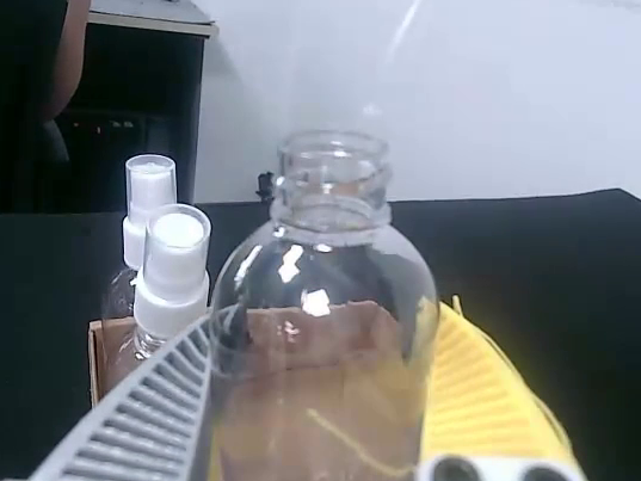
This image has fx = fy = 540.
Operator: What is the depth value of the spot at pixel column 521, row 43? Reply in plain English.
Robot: Looking through the camera, the spot at pixel column 521, row 43 is about 866 mm away.
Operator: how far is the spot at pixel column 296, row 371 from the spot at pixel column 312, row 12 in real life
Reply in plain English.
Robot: The distance from the spot at pixel column 312, row 12 to the spot at pixel column 296, row 371 is 1381 mm.
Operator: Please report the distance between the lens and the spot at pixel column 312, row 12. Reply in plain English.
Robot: The camera sees the spot at pixel column 312, row 12 at a depth of 1342 mm.
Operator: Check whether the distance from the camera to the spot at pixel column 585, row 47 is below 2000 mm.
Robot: Yep.
